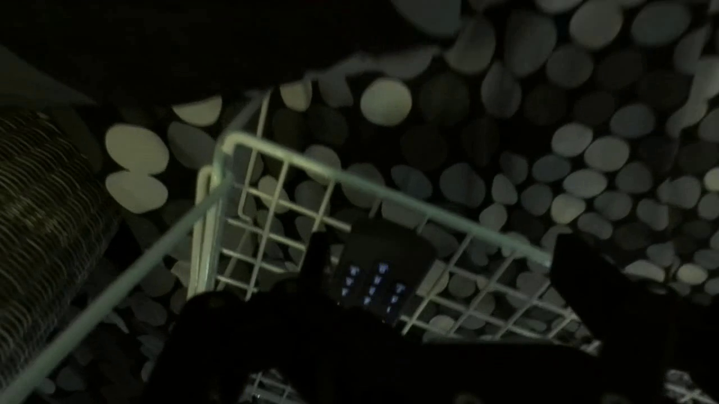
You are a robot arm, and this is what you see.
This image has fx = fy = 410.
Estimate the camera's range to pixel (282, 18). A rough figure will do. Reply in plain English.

In this image, the depth of pixel (282, 18) is roughly 24 cm.

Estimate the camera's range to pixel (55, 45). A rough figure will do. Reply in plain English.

In this image, the depth of pixel (55, 45) is roughly 25 cm.

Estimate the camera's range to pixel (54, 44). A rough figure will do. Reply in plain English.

In this image, the depth of pixel (54, 44) is roughly 25 cm.

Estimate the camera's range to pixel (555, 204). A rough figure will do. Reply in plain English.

In this image, the depth of pixel (555, 204) is roughly 37 cm.

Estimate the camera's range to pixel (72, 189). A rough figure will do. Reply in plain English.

In this image, the depth of pixel (72, 189) is roughly 41 cm.

